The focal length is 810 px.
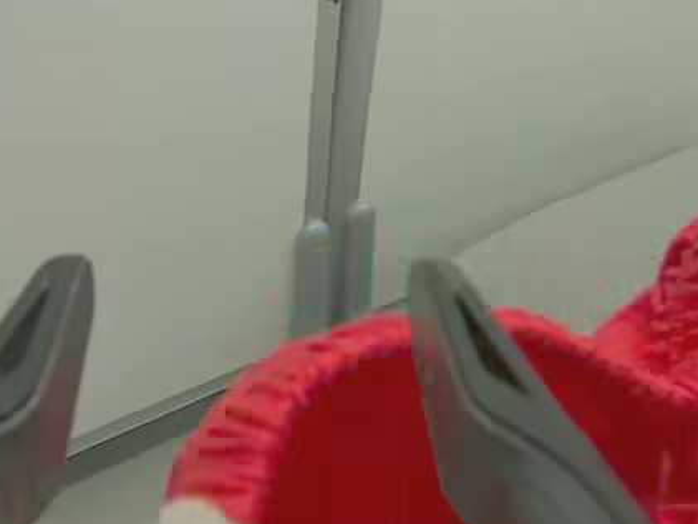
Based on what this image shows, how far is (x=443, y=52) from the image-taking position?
88.5cm

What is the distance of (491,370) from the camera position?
94 millimetres

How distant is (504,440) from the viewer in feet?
0.279

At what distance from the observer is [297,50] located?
0.760 meters

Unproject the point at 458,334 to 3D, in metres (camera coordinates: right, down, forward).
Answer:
(0.013, 0.009, 0.098)

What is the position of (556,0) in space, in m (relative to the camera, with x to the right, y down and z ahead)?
(0.238, -0.303, 0.970)

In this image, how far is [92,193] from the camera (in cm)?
66.6

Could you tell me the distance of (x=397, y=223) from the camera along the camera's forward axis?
0.958 metres

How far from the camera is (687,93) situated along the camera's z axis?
49.82 inches

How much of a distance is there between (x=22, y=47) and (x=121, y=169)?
0.139m

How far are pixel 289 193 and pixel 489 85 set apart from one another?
29.0 cm

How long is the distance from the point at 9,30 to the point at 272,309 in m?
0.418

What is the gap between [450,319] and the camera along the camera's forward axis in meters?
0.101

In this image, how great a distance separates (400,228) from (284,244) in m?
0.177

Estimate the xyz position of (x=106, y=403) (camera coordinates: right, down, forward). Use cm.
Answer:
(-23.9, 14.0, 76.8)

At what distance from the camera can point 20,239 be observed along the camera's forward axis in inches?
25.05
